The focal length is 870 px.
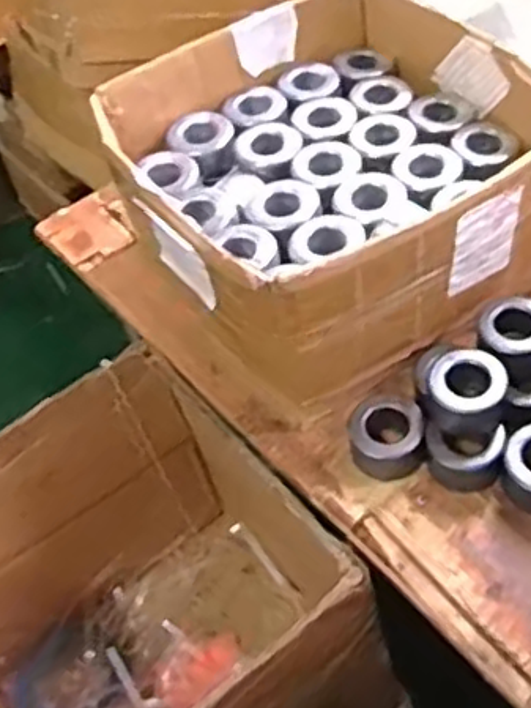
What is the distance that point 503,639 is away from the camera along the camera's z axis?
61.6 cm

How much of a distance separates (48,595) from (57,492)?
0.447ft

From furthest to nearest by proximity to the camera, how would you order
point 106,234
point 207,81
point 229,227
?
point 106,234 > point 207,81 > point 229,227

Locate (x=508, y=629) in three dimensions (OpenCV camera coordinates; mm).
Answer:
(172, 192, 618)

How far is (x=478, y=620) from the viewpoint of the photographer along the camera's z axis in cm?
62.8

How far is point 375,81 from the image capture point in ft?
2.796

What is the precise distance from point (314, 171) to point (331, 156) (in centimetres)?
2.1

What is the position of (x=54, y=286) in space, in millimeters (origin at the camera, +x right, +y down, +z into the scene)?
(-409, -139, 1777)

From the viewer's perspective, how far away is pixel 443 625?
0.636m

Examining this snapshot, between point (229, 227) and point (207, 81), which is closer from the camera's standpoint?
point (229, 227)

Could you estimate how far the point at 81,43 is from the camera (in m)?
0.959

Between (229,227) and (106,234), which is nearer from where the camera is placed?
(229,227)

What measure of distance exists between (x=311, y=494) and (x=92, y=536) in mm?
320

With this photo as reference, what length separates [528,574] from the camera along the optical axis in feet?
2.104

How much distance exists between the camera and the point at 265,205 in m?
0.768

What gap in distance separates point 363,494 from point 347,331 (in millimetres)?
130

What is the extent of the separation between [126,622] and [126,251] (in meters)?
0.391

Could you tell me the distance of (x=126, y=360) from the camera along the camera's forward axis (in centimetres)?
83.1

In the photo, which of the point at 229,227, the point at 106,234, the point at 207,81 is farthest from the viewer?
the point at 106,234

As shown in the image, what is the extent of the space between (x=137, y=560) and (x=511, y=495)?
0.478 metres

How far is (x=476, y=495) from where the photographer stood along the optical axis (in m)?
0.681

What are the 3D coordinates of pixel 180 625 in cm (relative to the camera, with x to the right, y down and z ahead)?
(-8.5, 28.1, 96.8)
